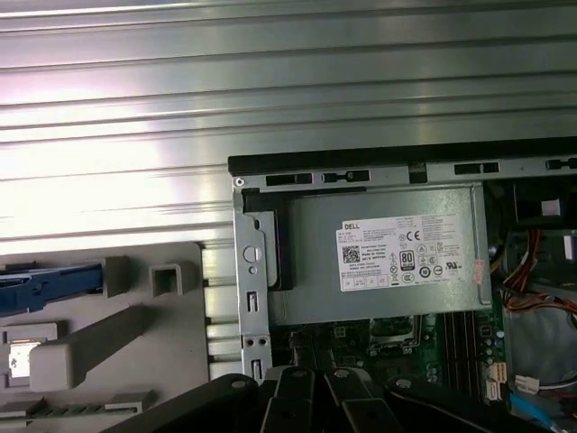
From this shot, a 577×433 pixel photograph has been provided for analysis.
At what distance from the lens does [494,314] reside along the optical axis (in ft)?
1.17

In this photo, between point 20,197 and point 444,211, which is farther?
point 20,197

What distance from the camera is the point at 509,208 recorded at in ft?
0.74

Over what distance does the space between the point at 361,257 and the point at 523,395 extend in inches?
11.47

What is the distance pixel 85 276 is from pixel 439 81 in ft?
1.30

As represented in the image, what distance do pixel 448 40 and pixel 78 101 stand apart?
0.40m

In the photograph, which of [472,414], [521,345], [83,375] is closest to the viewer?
[472,414]

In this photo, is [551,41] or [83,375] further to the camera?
[551,41]

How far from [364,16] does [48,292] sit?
1.293 ft

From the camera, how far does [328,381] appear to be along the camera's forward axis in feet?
0.37

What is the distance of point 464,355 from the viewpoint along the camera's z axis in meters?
0.35

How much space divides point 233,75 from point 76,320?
30.0 centimetres

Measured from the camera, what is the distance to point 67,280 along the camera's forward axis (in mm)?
275

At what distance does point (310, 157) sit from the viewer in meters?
0.21

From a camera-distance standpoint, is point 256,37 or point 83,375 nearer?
point 83,375

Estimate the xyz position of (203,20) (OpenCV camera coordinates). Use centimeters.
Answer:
(-9.1, -21.5, 37.9)

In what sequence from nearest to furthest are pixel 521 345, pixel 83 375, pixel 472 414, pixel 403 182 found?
pixel 472 414 → pixel 403 182 → pixel 83 375 → pixel 521 345

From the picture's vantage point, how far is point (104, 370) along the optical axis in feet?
1.17

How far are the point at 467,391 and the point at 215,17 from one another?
0.46 m

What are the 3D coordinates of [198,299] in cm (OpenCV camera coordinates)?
(-9.1, 8.1, 36.3)

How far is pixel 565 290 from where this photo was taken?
0.957ft

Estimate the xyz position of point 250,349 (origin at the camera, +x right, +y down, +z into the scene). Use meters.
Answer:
(-0.021, 0.071, 0.198)

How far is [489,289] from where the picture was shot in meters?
0.22
